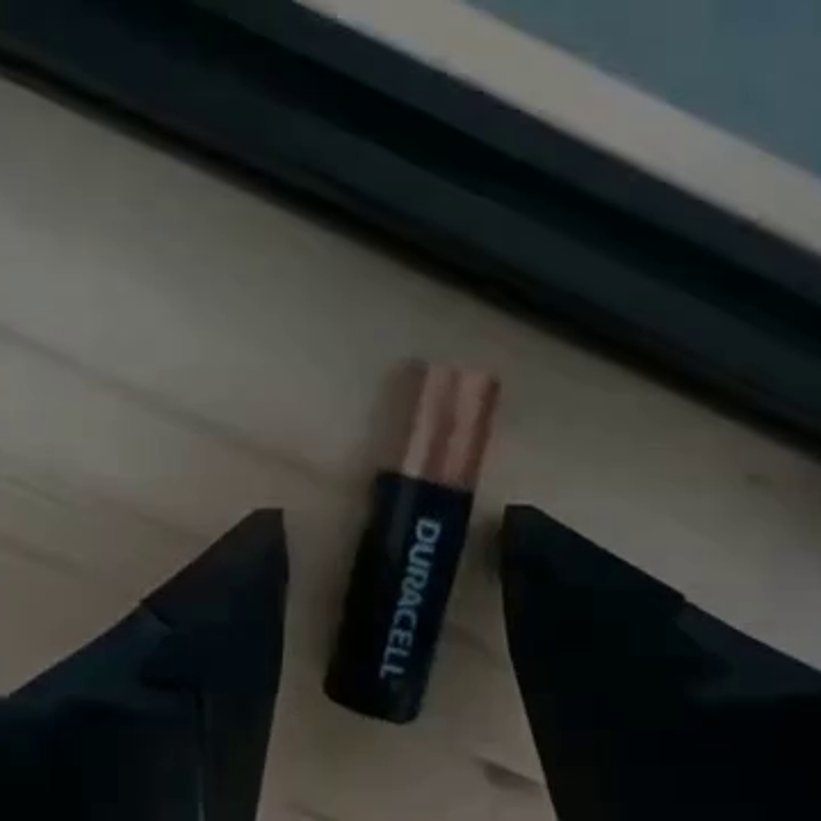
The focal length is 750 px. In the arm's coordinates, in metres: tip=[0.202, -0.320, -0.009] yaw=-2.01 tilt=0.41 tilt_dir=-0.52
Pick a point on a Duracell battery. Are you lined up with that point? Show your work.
Duracell battery: at (404, 566)
Going straight down, the gripper lands at: (380, 540)
Offset right in the picture ≈ 0.003 m
Offset up in the picture ≈ -0.003 m
Picture right, in the arm's axes = (cos(yaw), sin(yaw)) = (cos(-2.01), sin(-2.01)) = (-0.425, -0.905)
Picture up, in the arm's axes = (-sin(yaw), cos(yaw)) = (0.905, -0.425)
Move = offset right × picture right + offset up × picture up = 0.003 × (-0.425, -0.905) + (-0.003) × (0.905, -0.425) = (-0.004, -0.001) m
New position = tip + move = (0.202, -0.320) + (-0.004, -0.001) = (0.198, -0.321) m
Length of the move = √((-0.004)² + (-0.001)²) = 0.004 m
Lined up (within 0.02 m)? 0.004 < 0.02, so yes
